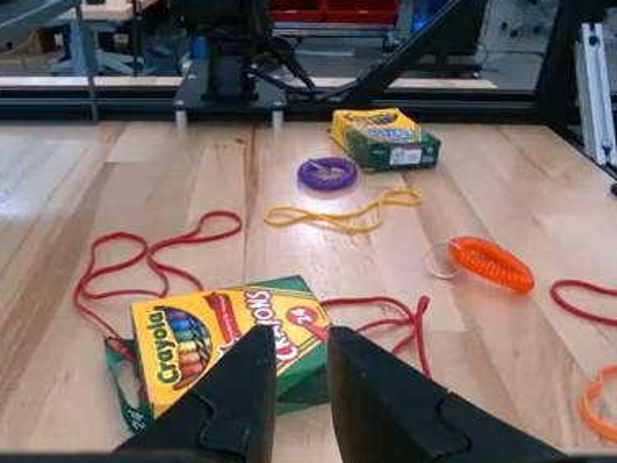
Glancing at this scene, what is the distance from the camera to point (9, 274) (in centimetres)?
33.2

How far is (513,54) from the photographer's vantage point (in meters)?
3.685

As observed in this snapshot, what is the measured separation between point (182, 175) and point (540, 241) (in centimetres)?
29.8

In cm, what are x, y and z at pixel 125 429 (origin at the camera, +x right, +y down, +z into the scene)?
(-8.6, 9.3, 23.5)

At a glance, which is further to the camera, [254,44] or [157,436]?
[254,44]

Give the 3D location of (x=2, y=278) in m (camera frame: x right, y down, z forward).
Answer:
(-0.201, 0.031, 0.328)

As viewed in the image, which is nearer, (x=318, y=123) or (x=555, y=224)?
(x=555, y=224)

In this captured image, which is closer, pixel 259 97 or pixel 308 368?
pixel 308 368

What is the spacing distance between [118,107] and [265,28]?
0.605ft

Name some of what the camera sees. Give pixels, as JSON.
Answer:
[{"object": "yellow-and-green crayon box", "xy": [226, 337]}, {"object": "loose red band", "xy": [141, 246]}]

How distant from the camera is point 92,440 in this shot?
0.747ft

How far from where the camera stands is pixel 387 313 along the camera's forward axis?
1.060ft

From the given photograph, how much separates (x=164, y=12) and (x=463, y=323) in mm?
2417

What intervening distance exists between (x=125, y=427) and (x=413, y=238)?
247 millimetres

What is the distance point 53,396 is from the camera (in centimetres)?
24.8

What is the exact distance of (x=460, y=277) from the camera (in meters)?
0.362

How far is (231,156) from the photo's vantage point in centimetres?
51.7

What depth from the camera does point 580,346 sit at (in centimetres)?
30.8
